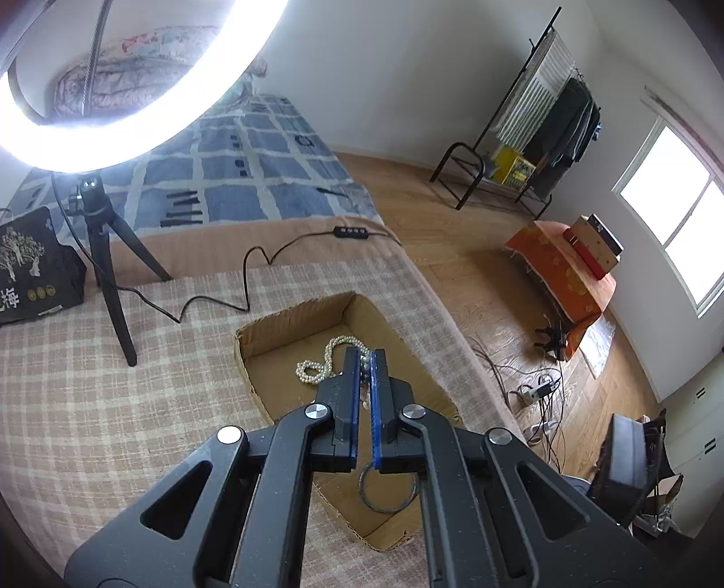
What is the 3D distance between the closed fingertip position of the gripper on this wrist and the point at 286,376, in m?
0.203

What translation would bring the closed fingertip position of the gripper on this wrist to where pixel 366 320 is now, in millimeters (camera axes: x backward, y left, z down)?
(-224, -5, 8)

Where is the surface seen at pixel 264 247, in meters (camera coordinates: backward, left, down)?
(-0.422, 0.156, -0.062)

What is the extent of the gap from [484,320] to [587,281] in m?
0.783

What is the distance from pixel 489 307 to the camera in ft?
3.764

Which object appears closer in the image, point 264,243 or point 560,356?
point 264,243

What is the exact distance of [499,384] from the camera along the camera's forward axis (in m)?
0.869

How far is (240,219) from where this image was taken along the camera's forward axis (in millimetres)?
465

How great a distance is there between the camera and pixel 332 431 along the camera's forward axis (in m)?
0.074

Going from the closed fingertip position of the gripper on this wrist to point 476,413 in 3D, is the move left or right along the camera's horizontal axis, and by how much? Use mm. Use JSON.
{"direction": "right", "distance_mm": 170}

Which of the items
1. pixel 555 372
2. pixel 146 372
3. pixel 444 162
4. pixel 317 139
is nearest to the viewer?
pixel 146 372

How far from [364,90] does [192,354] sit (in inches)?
63.45

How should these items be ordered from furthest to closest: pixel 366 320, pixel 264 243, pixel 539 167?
pixel 539 167 → pixel 264 243 → pixel 366 320

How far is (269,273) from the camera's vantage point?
392mm

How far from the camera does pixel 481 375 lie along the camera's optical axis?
1.320 feet

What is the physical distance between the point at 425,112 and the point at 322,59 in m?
0.822

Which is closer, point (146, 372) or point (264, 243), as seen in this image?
point (146, 372)

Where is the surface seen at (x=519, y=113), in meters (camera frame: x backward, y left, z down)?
(-1.357, -1.024, -1.127)

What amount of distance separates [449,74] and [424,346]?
5.992 ft

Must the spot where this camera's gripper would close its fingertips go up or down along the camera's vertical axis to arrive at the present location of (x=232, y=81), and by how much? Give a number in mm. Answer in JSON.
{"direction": "up", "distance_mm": 173}

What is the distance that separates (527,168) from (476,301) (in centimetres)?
145.1

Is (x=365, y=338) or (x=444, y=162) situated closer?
(x=365, y=338)

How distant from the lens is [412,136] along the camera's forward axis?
1740mm

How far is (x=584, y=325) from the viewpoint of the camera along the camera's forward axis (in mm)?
1174

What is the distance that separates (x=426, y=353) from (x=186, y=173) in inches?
24.09

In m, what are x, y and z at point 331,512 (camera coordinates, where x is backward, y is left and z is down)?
(-0.191, 0.028, 0.205)

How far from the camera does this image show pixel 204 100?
0.136 metres
